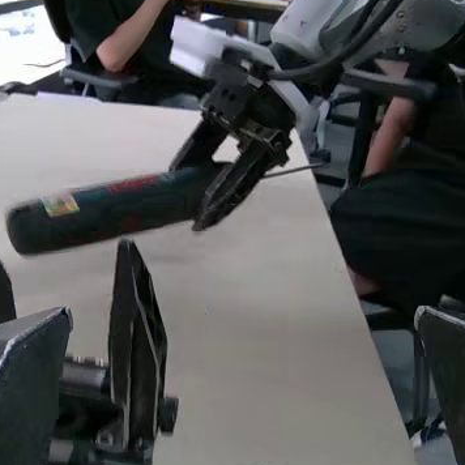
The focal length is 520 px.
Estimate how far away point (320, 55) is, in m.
0.33
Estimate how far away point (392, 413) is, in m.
0.30
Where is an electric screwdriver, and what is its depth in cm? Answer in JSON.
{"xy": [93, 214], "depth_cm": 32.8}
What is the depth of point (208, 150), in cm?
37.8
